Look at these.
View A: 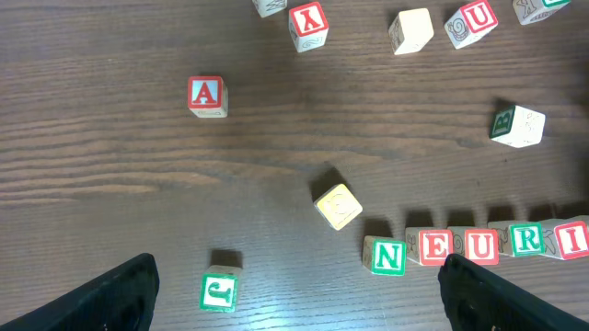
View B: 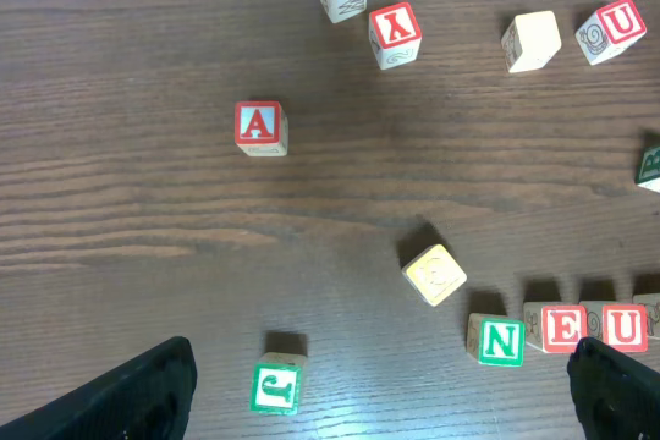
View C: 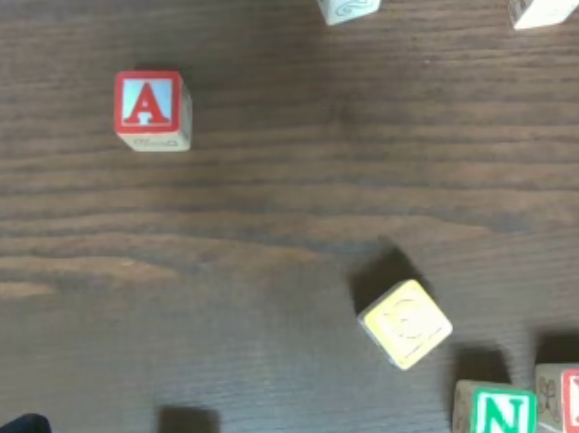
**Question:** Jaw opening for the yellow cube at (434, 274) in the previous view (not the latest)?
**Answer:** 3.2 cm

